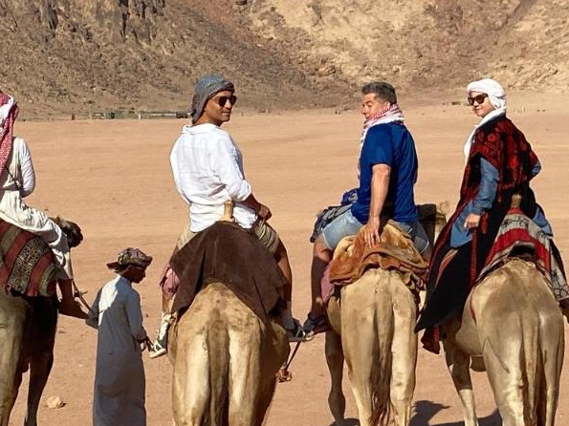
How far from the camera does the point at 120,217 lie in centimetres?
2578

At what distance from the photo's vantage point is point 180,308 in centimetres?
737

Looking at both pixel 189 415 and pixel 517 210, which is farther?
pixel 517 210

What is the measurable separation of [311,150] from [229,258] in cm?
3932

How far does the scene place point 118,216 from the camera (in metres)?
26.0

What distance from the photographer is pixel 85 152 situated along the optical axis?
46.9 meters

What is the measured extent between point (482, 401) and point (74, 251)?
10.8 m

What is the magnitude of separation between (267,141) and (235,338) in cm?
4617

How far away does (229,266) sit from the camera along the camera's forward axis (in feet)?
24.2

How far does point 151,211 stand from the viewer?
26.7 meters

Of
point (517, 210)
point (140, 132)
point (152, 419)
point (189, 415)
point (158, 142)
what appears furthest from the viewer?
point (140, 132)

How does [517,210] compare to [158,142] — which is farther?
[158,142]

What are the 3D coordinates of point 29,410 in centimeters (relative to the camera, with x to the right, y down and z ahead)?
(-173, 134, 848)

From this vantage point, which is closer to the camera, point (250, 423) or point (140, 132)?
point (250, 423)

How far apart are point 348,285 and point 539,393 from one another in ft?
4.87

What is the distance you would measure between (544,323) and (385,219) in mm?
1665

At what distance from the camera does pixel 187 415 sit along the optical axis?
688 cm

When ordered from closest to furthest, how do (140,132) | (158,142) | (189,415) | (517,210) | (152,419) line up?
(189,415) < (517,210) < (152,419) < (158,142) < (140,132)

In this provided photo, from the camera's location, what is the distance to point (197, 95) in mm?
8025

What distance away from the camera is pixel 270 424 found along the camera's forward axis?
36.9 feet

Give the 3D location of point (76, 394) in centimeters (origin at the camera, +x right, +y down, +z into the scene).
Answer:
(-202, 176, 1215)

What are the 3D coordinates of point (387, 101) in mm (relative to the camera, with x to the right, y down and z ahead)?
(750, -810, 9078)

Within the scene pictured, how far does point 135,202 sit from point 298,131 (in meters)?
33.5
